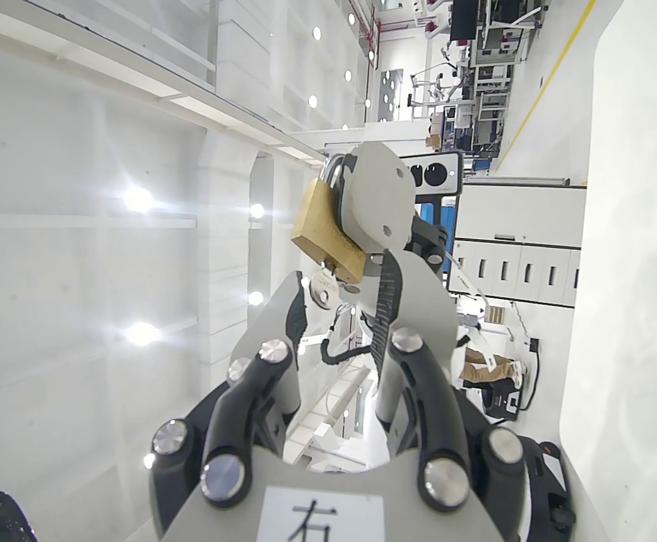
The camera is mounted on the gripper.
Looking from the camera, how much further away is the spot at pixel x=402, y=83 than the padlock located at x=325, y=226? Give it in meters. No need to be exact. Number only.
5.6
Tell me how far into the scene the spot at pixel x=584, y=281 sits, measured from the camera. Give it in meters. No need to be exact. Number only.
0.4
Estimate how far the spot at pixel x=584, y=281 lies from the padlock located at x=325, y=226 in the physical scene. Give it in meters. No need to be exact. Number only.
0.5
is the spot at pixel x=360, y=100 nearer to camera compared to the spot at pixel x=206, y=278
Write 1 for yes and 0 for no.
0
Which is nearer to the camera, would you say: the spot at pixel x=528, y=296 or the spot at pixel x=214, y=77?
spot at pixel x=528, y=296
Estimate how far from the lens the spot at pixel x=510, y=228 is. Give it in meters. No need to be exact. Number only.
1.9
